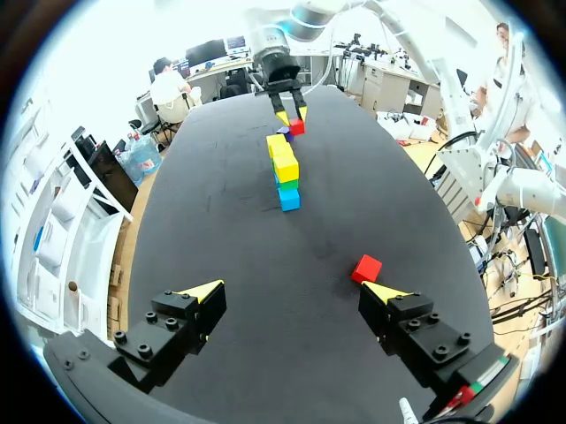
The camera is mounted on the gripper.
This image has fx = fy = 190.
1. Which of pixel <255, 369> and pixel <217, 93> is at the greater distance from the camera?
Pixel <217, 93>
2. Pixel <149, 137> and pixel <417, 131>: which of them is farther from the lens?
Pixel <417, 131>
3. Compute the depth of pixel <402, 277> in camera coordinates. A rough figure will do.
~10 in
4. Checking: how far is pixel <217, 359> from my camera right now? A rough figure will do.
~7 in
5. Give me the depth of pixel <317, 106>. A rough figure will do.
~22 in
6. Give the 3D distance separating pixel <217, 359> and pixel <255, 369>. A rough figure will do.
~2 in
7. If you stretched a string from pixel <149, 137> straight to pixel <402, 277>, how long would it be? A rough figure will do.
~91 in
